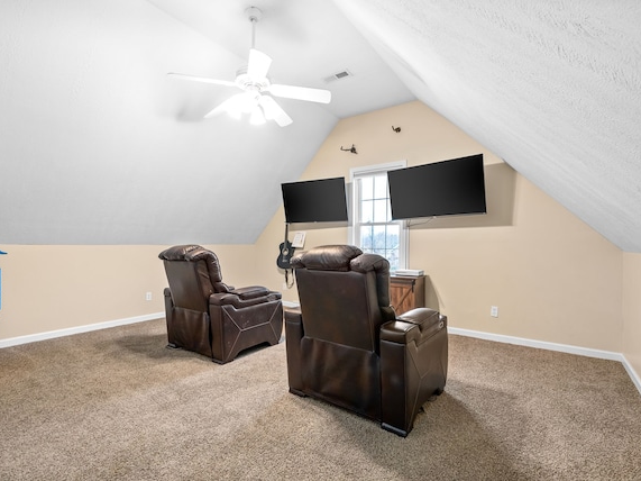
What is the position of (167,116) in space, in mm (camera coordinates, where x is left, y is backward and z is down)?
(1632, -3709, -1327)

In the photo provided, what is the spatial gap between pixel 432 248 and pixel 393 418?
287cm

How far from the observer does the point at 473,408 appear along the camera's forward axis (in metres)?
2.41

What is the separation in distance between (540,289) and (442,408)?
225cm

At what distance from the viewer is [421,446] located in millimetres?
1966

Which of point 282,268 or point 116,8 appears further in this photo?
point 282,268

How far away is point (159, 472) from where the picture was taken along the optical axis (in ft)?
5.73

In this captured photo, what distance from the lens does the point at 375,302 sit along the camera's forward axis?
2.16m

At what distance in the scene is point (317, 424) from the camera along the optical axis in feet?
7.24

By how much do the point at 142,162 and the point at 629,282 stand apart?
5.11m

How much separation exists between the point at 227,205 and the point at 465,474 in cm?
463

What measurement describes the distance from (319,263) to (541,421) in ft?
5.81

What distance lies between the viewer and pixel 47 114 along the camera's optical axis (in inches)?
119

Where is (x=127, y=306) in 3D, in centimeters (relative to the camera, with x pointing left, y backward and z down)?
(275, -494, 94)

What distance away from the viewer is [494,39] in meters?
1.04

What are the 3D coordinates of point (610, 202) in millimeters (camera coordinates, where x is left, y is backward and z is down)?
(-1605, -1923, -208)

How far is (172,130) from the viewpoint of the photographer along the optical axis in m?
3.88

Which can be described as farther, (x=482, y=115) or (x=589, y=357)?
(x=589, y=357)

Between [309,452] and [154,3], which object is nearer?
[309,452]

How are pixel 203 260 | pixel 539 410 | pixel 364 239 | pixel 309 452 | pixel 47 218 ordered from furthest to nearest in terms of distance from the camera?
pixel 364 239 > pixel 47 218 > pixel 203 260 > pixel 539 410 > pixel 309 452

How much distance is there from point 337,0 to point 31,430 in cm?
342

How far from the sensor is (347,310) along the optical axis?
2.20 metres

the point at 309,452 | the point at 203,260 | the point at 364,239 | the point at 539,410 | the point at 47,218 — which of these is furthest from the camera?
the point at 364,239
